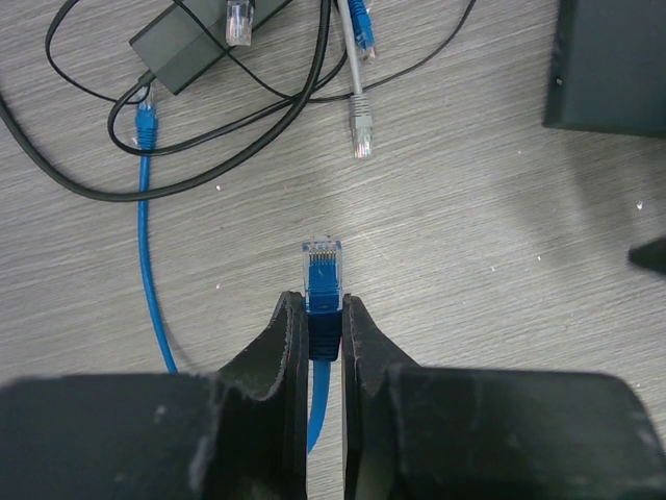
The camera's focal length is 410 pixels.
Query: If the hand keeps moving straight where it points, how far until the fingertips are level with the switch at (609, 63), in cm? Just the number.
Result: 17.8
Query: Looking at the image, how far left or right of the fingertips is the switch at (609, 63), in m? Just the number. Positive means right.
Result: 0.183
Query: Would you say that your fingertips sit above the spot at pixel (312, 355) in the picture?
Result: yes
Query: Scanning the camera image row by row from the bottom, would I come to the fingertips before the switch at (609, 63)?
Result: yes
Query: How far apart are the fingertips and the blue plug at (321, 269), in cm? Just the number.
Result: 2.2
